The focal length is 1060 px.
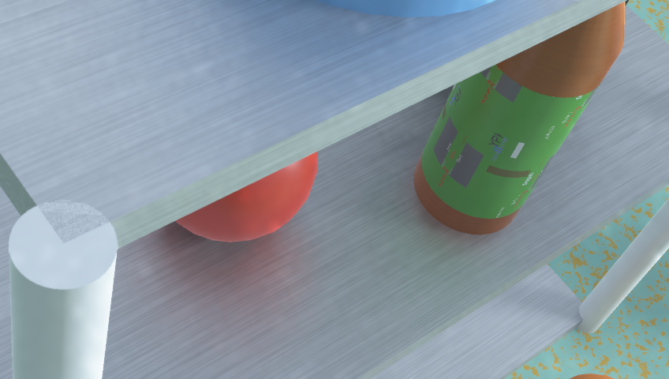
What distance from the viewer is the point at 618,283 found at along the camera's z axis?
0.77m

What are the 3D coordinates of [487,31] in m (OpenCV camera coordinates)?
(0.041, -0.042, 0.283)

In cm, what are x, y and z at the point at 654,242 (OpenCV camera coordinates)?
(21.9, 3.6, 72.9)

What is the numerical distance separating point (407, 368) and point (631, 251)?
17.9cm

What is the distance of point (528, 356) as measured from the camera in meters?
0.79

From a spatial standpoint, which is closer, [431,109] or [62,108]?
[62,108]

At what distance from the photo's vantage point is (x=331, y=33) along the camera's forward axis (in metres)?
0.27

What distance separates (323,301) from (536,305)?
358mm

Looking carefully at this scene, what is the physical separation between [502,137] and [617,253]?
43.6cm

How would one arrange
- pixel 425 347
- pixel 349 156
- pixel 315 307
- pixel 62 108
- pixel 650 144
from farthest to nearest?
pixel 425 347
pixel 650 144
pixel 349 156
pixel 315 307
pixel 62 108

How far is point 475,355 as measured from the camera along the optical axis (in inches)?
30.64

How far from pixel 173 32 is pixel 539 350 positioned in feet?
1.94

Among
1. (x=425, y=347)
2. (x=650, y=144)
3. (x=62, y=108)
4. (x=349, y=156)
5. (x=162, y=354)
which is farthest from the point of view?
(x=425, y=347)

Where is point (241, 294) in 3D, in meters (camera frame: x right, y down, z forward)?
(-0.043, 0.049, 0.491)

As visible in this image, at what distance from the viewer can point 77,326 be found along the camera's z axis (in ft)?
0.74

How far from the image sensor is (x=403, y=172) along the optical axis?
0.56m

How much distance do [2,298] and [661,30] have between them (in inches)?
31.17

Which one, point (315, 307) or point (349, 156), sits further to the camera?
point (349, 156)

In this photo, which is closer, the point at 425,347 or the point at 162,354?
the point at 162,354

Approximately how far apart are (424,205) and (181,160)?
32.0 centimetres

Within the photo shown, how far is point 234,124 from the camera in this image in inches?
9.65

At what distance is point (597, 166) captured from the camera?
1.936 feet

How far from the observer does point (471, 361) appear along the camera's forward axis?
775 mm
